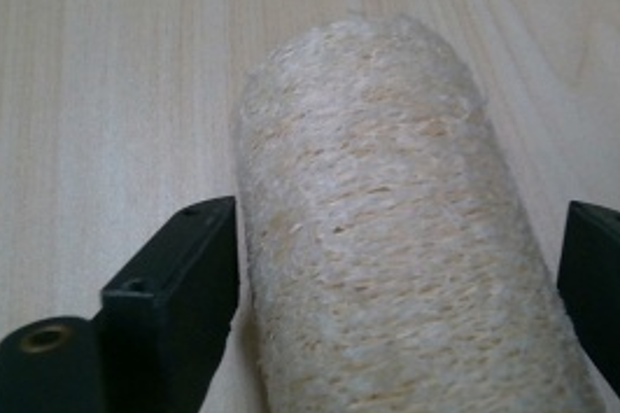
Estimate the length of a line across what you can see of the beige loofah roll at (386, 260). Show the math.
Actual size ≈ 4.2 cm
Edges: (253, 282), (529, 237)
Apparent size = √((529 − 253)² + (282 − 237)²) = 280 px
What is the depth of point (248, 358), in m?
0.11
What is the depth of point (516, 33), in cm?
13.4
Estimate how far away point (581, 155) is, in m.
0.12
